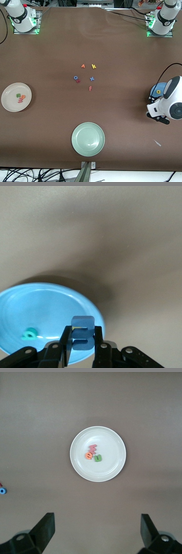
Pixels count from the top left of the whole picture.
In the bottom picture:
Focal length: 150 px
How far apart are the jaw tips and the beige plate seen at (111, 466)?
0.387 m
